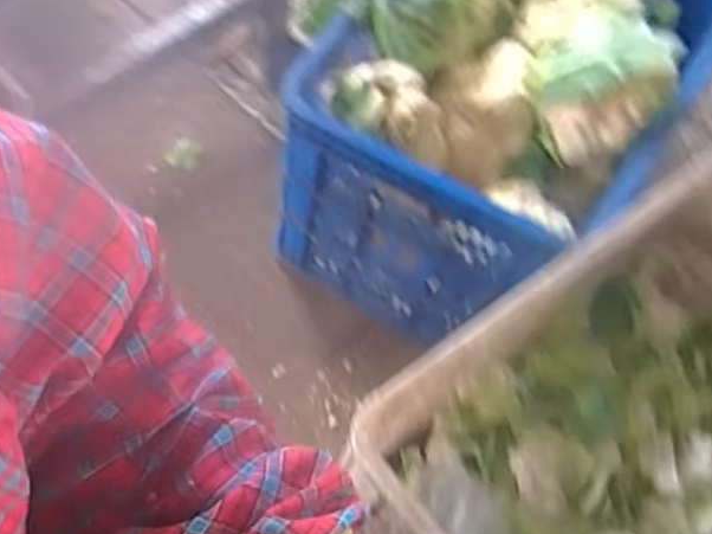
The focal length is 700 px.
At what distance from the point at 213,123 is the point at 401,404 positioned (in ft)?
2.13

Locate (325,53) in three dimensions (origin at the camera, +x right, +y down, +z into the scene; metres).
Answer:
(-0.044, -0.232, 0.865)

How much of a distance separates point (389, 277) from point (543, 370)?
0.21 meters

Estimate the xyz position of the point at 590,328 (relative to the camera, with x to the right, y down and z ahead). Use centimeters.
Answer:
(26.1, 8.0, 88.1)

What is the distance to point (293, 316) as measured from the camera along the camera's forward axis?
0.96m

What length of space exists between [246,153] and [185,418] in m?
0.81

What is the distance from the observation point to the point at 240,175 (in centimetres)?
105.9

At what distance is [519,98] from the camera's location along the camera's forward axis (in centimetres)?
85.9

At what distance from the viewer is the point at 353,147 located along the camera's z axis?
774mm

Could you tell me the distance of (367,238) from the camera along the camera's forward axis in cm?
89.3

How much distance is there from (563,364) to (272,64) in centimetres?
65.8

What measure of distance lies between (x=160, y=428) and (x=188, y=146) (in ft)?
2.74

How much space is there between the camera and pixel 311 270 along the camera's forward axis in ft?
3.23

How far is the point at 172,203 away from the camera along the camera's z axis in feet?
3.38

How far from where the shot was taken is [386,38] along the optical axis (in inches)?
32.93

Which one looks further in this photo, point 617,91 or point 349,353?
point 349,353

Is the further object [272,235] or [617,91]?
[272,235]

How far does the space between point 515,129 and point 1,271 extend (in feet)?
2.49

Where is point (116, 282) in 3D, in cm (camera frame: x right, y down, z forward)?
(-9.7, 0.6, 27.6)

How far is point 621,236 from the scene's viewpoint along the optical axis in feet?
2.39
